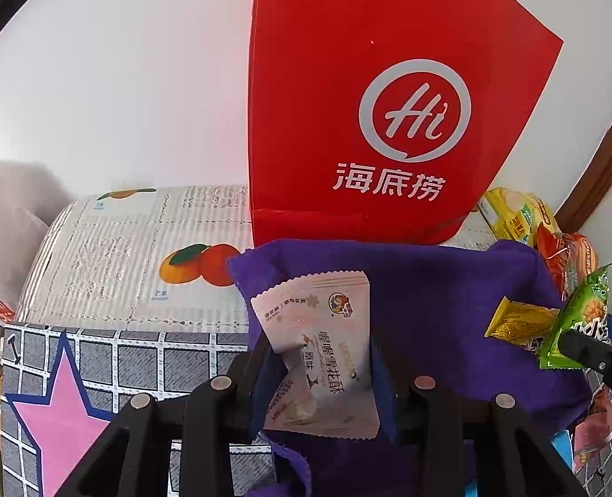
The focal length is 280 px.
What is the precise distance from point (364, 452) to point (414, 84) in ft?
0.83

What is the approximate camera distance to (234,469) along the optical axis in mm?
139

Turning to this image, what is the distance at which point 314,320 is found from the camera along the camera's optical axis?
0.11m

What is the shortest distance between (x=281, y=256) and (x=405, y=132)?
5.33 inches

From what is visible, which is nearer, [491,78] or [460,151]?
[491,78]

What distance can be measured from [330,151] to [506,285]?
25.7cm

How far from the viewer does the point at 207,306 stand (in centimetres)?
22.2

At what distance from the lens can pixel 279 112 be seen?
0.16m

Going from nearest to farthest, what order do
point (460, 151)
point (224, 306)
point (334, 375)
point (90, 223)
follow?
point (334, 375) < point (460, 151) < point (224, 306) < point (90, 223)

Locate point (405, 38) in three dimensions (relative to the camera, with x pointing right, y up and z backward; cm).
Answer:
(5.6, 12.5, -11.9)

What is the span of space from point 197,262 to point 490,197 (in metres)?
0.40

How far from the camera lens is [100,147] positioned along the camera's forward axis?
9.84 inches

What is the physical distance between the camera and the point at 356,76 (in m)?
0.14

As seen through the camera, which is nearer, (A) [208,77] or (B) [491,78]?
(B) [491,78]

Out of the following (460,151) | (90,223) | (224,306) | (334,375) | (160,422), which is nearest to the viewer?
(160,422)

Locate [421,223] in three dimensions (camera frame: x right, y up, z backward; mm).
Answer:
(113, 25, -254)

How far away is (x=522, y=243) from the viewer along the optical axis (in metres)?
0.28

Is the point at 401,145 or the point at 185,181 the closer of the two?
the point at 401,145

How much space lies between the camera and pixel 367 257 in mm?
236

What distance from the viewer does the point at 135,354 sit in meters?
0.18

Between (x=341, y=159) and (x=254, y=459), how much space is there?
8.87 inches

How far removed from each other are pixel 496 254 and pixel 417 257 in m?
0.12

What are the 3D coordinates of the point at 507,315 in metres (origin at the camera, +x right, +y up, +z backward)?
(0.210, -0.068, -0.226)
